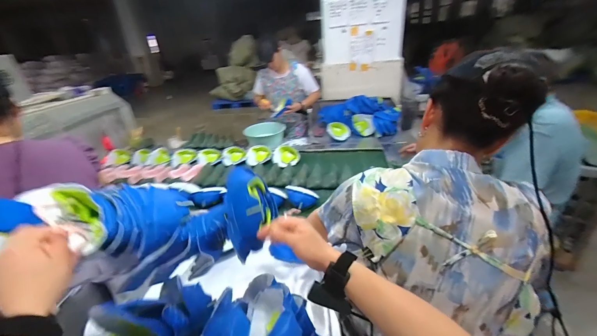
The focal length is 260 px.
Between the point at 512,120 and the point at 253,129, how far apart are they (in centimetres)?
176.2

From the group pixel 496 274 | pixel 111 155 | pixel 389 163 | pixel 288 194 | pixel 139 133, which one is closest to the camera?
pixel 496 274

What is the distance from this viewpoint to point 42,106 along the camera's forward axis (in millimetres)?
1740

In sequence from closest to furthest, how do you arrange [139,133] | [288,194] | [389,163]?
1. [288,194]
2. [389,163]
3. [139,133]

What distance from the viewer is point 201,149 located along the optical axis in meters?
1.997

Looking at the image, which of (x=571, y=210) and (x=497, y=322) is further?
(x=571, y=210)

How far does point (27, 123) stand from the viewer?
1.570 m

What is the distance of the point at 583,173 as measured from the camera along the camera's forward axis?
1.223 m

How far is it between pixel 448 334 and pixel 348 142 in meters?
1.825

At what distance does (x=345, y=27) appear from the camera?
225.7 cm

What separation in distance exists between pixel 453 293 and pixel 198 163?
1.756 metres

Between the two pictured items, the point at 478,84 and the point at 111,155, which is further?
the point at 111,155

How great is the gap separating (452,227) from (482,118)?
0.204m

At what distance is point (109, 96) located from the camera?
6.810 ft

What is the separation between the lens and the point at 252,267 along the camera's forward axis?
0.932m

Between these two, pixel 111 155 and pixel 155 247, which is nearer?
pixel 155 247

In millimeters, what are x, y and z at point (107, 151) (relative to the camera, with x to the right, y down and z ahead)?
(-1485, -132, 2047)

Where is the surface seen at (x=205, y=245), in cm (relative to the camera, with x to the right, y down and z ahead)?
(-19.0, 15.9, 53.9)

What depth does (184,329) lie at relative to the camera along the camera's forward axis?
2.242 feet

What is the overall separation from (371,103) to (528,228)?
6.435 ft

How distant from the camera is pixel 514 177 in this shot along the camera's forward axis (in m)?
1.106

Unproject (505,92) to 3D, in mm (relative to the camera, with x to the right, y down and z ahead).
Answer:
(345, -126, 439)

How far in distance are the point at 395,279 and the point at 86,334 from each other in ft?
2.620
